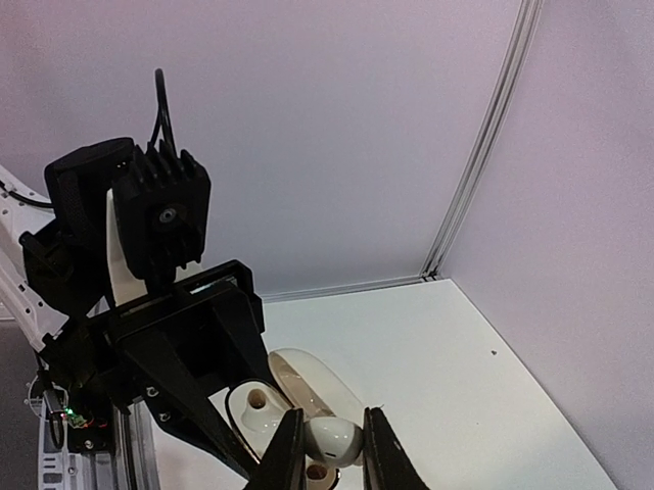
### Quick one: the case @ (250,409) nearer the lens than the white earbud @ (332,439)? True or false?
False

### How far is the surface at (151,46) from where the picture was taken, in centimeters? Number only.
38.0

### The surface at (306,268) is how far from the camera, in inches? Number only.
28.9

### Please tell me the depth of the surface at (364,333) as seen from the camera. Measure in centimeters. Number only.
63.7

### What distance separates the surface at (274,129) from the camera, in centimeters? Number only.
53.1

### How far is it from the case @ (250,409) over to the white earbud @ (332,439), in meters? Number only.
0.046

